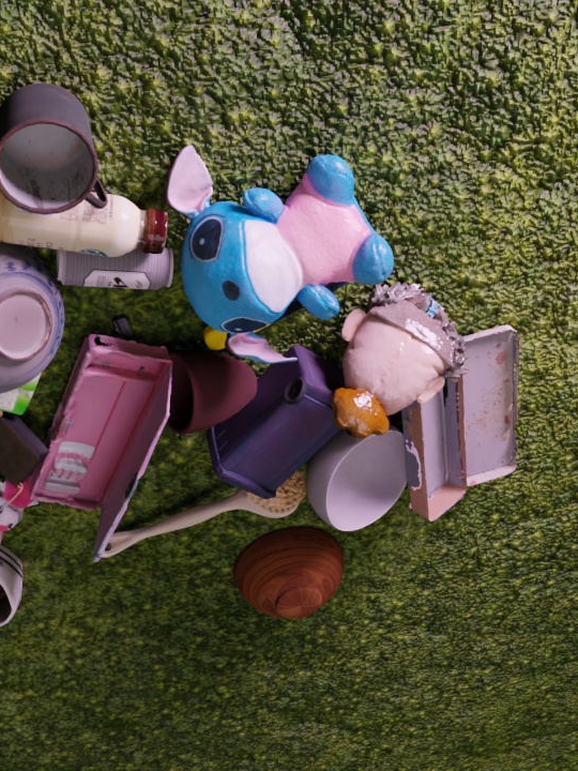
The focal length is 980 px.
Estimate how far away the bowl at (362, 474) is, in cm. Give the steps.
Edge pixels: (347, 433), (347, 531)
Real size across the view ≈ 11.4 cm
Apparent size = 531 − 433 = 98 px
Distance from the camera = focal length × real size / apparent size = 980 × 11.4 / 98 = 114.0 cm
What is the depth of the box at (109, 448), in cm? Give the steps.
Edge pixels: (171, 361), (93, 560)
Real size across the view ≈ 22.2 cm
Apparent size = √((171 − 93)² + (560 − 361)²) = 214 px
Distance from the camera = focal length × real size / apparent size = 980 × 22.2 / 214 = 101.7 cm
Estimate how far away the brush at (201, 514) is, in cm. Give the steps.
Edge pixels: (101, 558), (305, 489)
Real size across the view ≈ 25.7 cm
Apparent size = √((305 − 101)² + (558 − 489)²) = 215 px
Distance from the camera = focal length × real size / apparent size = 980 × 25.7 / 215 = 117.1 cm
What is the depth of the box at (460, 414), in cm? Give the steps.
Edge pixels: (509, 326), (430, 520)
Real size across the view ≈ 24.1 cm
Apparent size = √((509 − 430)² + (520 − 326)²) = 209 px
Distance from the camera = focal length × real size / apparent size = 980 × 24.1 / 209 = 113.0 cm
